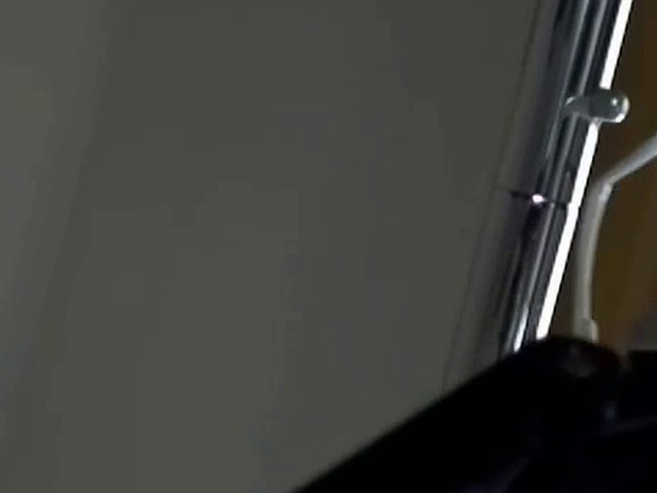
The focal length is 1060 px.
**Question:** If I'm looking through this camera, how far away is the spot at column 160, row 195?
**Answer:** 142.3 centimetres.

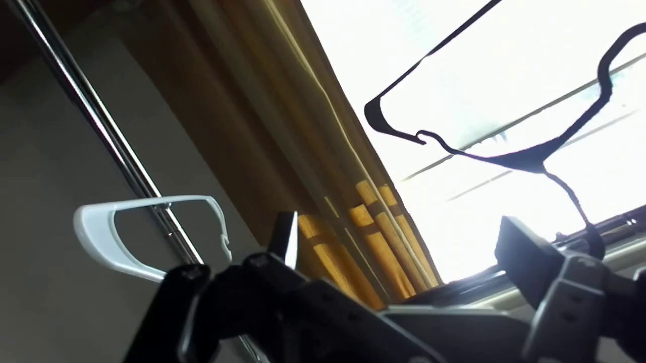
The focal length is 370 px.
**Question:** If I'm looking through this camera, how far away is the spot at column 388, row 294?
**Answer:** 118.3 centimetres.

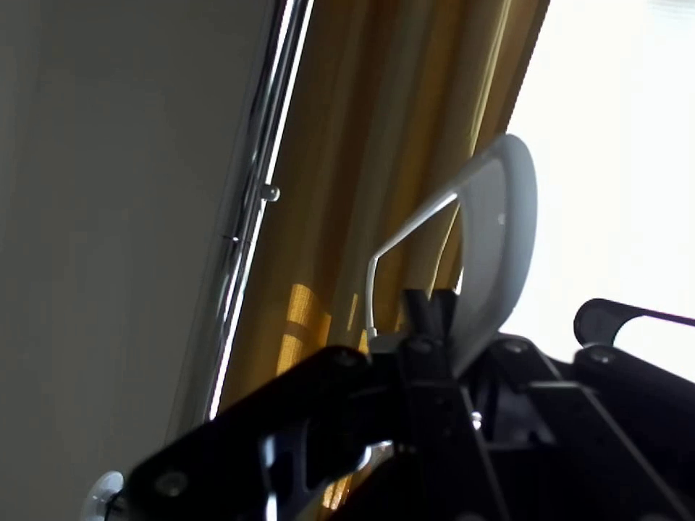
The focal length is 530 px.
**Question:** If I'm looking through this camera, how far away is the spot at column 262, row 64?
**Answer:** 34.2 centimetres.

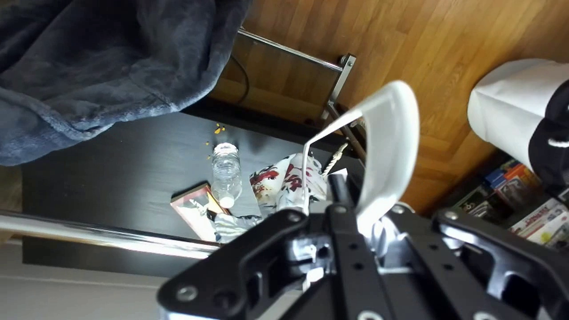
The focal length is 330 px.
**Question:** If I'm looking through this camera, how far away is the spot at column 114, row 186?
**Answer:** 80.8 centimetres.

